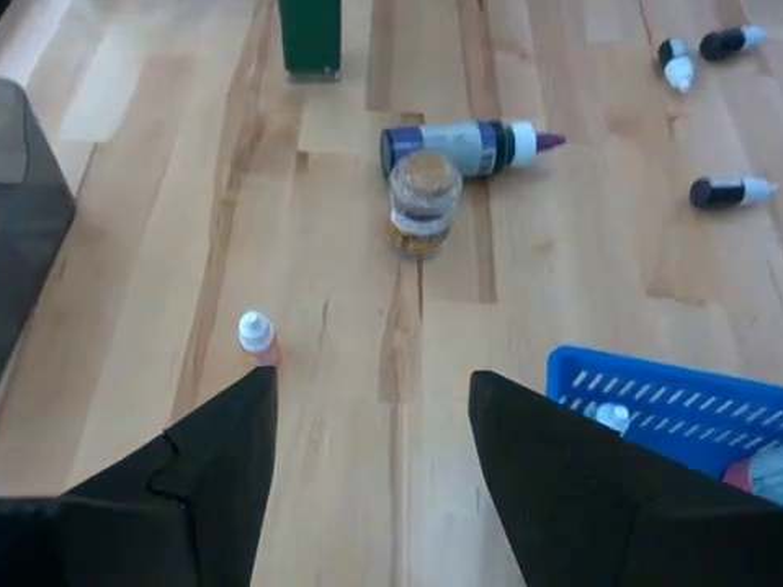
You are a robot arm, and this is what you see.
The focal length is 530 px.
Input: If a divider were set up midway between the tiny orange-necked bottle located at (259, 336) and the dark bottle located at (468, 147), which compartment would the tiny orange-necked bottle located at (259, 336) end up in, from the camera's view: left or right?
Output: left
Input: If the robot visits the dark bottle located at (468, 147) first and then the tiny orange-necked bottle located at (259, 336), which way does it travel between them, right or left?
Output: left
Input: If you slide a card upward over the picture from the bottom, which of the dark bottle located at (468, 147) or the tiny orange-necked bottle located at (259, 336) disappears sooner?
Output: the tiny orange-necked bottle
